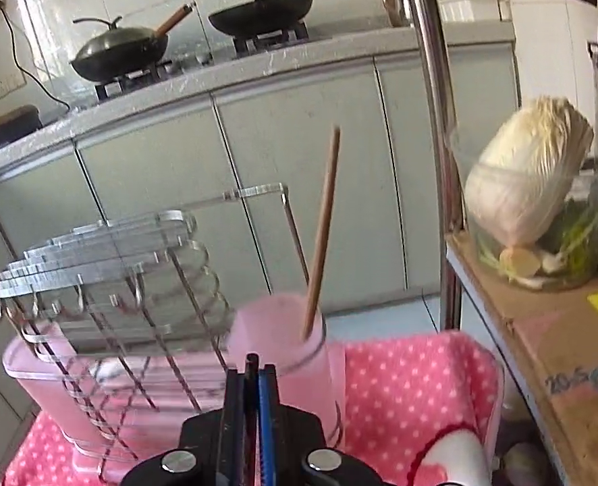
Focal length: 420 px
Input: The metal shelf pole seen at column 422, row 49: how much farther than the pink utensil cup seen at column 294, row 361 (centimetres)?
Output: 25.2 cm.
Input: The point at column 429, row 232: how much farther than the pink dotted cloth seen at column 422, row 388 (centimetres)?
Output: 75.4 cm.
Input: The point at column 476, row 140: how much farther than the point at column 83, row 412 (centimetres)?
Output: 18.9 cm.
